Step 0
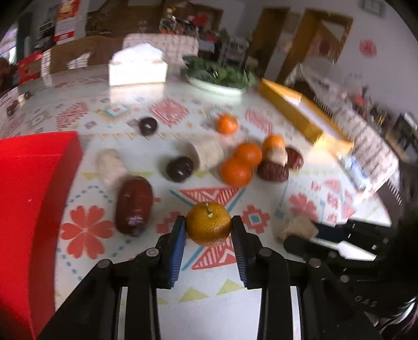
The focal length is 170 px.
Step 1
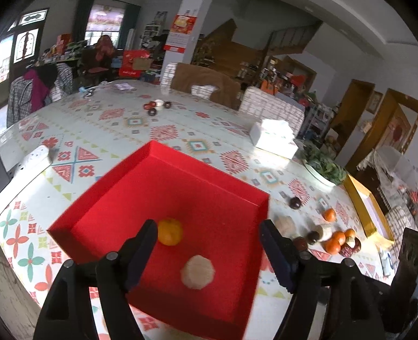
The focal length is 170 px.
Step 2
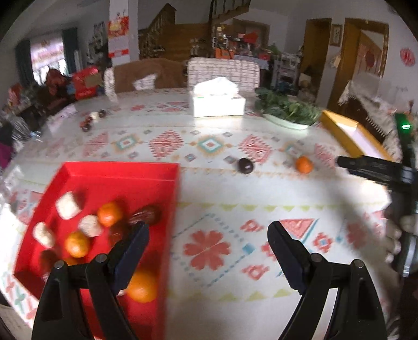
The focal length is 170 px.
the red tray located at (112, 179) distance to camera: 242 mm
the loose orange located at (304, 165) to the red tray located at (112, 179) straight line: 332 mm
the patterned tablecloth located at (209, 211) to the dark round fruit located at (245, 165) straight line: 95 mm
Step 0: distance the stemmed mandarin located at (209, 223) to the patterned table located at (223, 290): 58 mm
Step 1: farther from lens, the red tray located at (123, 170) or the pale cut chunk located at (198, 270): the red tray
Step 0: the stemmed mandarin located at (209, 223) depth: 113 mm
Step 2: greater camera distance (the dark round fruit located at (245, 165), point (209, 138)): point (209, 138)
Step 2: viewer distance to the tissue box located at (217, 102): 399 mm
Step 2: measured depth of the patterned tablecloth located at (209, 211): 216 mm
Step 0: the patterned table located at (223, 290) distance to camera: 106 mm
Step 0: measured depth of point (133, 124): 218 mm
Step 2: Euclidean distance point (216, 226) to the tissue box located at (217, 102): 313 mm
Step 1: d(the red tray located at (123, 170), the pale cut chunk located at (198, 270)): 184 mm
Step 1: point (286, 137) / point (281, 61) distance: 3004 mm
